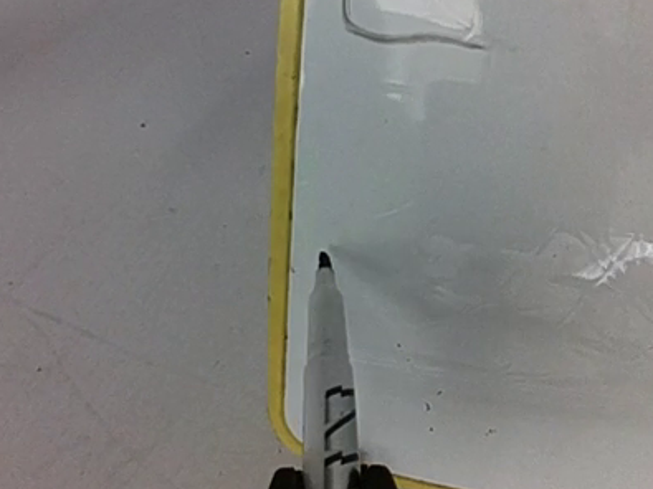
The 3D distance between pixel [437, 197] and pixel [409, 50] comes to 3.5 centimeters.
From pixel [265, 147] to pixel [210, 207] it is 4.7 centimeters.
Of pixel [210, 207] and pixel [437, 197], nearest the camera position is pixel [437, 197].
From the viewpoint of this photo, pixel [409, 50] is 11.7 centimeters away.
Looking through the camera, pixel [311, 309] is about 12.9 centimeters away.
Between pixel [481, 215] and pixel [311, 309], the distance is 4.5 centimeters.
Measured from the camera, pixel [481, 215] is 12.9 centimeters away.
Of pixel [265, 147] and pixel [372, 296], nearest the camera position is pixel [372, 296].
